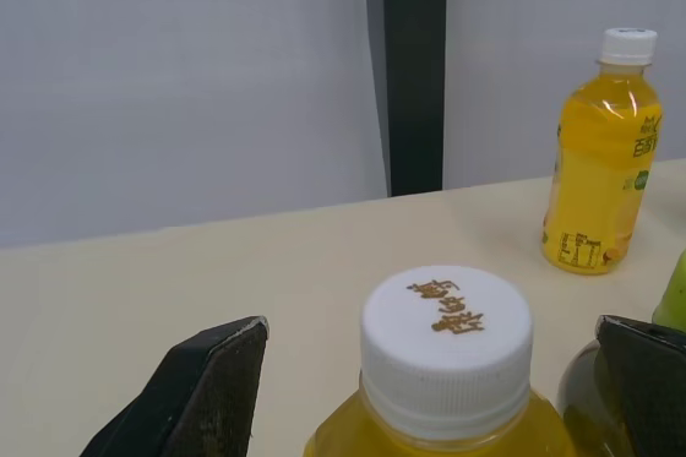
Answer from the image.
**Question:** If the camera had to face the white cap near (447, 331) squarely, which way would it rotate, right or left?
**Answer:** Right

**Question:** After turning this image 90 degrees to the left, is the white cap near (447, 331) in the bottom or top half?
**Answer:** Top

